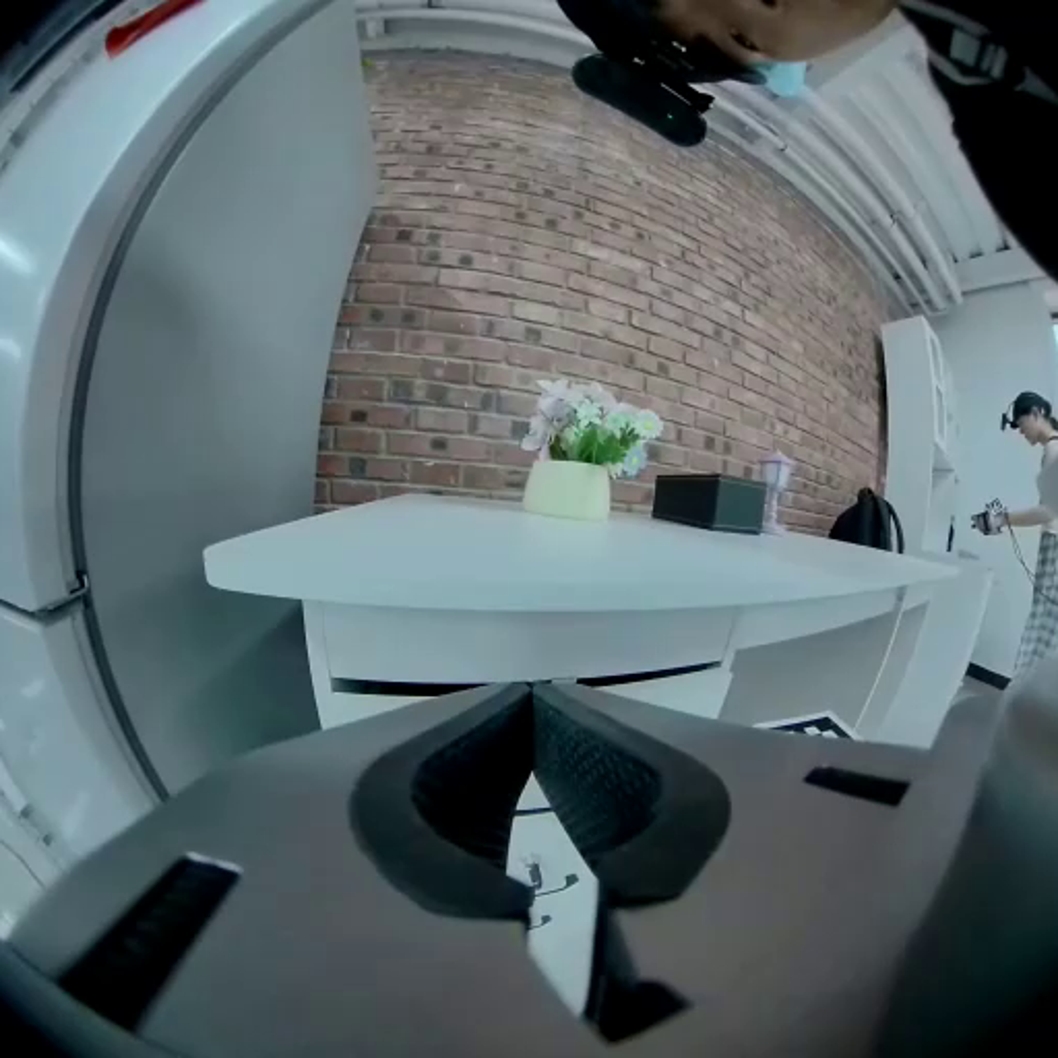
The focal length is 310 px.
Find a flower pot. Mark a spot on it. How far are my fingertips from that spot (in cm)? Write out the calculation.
Where the fingertips would meet: at (560, 676), depth ≈ 11.0 cm
Flower pot: at (563, 490), depth ≈ 41.8 cm
Ahead = object depth - fingertip depth = 41.8 - 11.0 = 30.8 cm
Right of the fingertips ≈ 2.5 cm
Down from the fingertips ≈ -10.9 cm
Straight-line distance = √(ahead² + right² + down²) = √(30.8² + 2.5² + (-10.9)²) = 32.8 cm
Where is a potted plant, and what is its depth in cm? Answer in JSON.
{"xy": [589, 439], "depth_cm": 39.3}
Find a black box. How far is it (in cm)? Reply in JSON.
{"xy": [709, 501], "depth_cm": 50.3}
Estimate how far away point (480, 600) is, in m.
0.118
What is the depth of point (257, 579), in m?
0.097
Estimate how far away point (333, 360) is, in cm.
58.2
